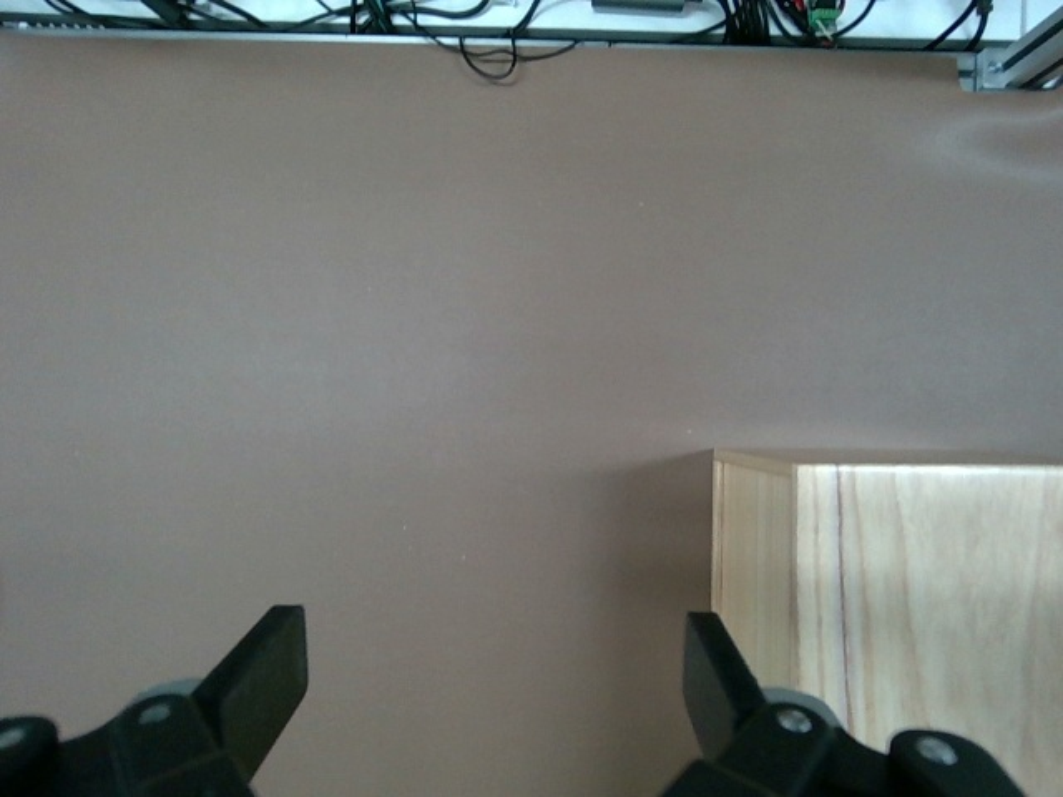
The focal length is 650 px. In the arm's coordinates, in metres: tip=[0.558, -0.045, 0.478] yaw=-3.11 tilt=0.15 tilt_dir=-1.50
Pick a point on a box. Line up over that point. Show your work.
Box: at (897, 581)
Spot straight below the gripper: (531, 496)
Gap right in the image ~ 0.252 m
Gap up in the image ~ -0.045 m
Image right, in the arm's axes = (cos(yaw), sin(yaw)) = (cos(-3.11), sin(-3.11)) = (-1.000, -0.032)
Image up, in the arm's axes = (-sin(yaw), cos(yaw)) = (0.032, -1.000)
Move = gap right * image right + gap up * image up = 0.252 * (-1.000, -0.032) + (-0.045) * (0.032, -1.000) = (-0.253, 0.037) m
New position = tip + move = (0.558, -0.045) + (-0.253, 0.037) = (0.305, -0.008) m
Length of the move = sqrt((-0.253)**2 + 0.037**2) = 0.256 m
Lined up before moving (within 0.02 m)? 0.256 >= 0.02, so no
